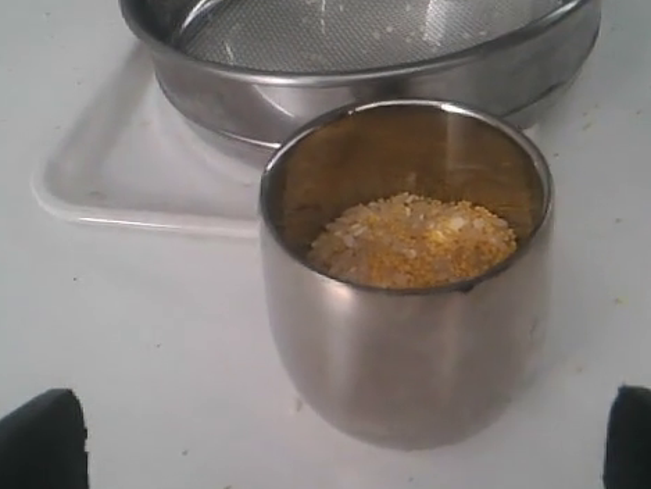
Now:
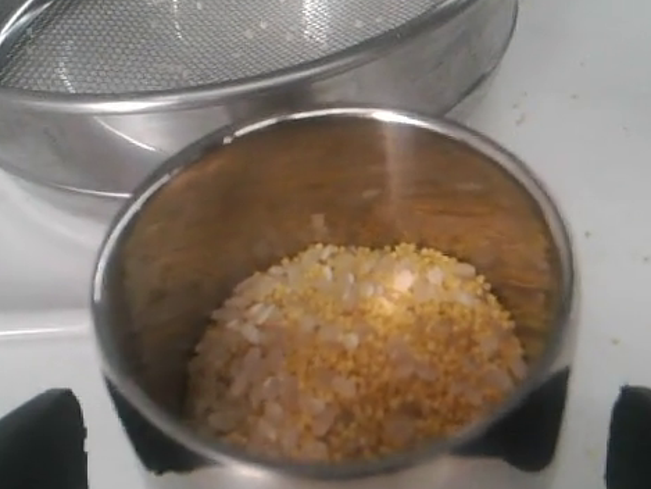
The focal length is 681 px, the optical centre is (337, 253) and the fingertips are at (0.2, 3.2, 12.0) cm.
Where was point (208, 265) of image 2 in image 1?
[330, 194]
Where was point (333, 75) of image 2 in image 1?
[431, 73]
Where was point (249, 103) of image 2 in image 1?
[367, 88]
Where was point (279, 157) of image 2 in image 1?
[383, 129]
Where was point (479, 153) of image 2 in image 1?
[510, 139]
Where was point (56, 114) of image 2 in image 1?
[226, 80]
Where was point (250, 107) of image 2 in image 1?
[367, 91]
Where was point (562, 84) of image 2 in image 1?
[632, 100]
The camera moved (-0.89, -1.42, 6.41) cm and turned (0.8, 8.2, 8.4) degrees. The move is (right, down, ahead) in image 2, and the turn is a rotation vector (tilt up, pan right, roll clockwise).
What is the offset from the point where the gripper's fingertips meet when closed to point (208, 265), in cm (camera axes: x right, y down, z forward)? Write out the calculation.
Same point in image 1: (330, 194)
Lens distortion: small
With the camera's turn undone = (330, 194) rotated by (-0.8, -8.2, -8.4) degrees = (224, 212)
Disparity in y = 212 - 265 = -53 px
Pixels from centre = 212 - 253 = -41 px
Depth = (focal length · move down - pixels from centre · move ahead) / disparity = (681 · (-1.42) - (-41) · 6.41) / (-53) = (-967.02 - (-262.81)) / (-53) = -704.21 / (-53) = 13.3 cm
Right of the camera = (x - centre x) · depth / focal length = (208 - 337) · 13.3 / 681 = -2.5 cm
Down from the camera = (y - centre y) · depth / focal length = (265 - 253) · 13.3 / 681 = 0.2 cm
From the fingertips = (right, down, depth) - fingertips = (-2.5, 0.2, 13.3) - (0.2, 3.2, 12.0) = (-2.7, -3.0, 1.3) cm
Between the fingers? no
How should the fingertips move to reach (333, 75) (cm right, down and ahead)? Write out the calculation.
Same point in image 1: (431, 73)
Lens distortion: small
With the camera's turn undone = (431, 73) rotated by (-0.8, -8.2, -8.4) degrees = (307, 80)
Disparity in x = 307 - 333 = -26 px
Pixels from centre = 307 - 337 = -30 px
Depth = (focal length · move right - pixels from centre · move ahead) / disparity = (681 · (-0.89) - (-30) · 6.41) / (-26) = (-606.09 - (-192.3)) / (-26) = -413.79 / (-26) = 15.9 cm
Right of the camera = (x - centre x) · depth / focal length = (333 - 337) · 15.9 / 681 = -0.1 cm
Down from the camera = (y - centre y) · depth / focal length = (75 - 253) · 15.9 / 681 = -4.2 cm
From the fingertips = (right, down, depth) - fingertips = (-0.1, -4.2, 15.9) - (0.2, 3.2, 12.0) = (-0.3, -7.4, 3.9) cm
Between the fingers? no
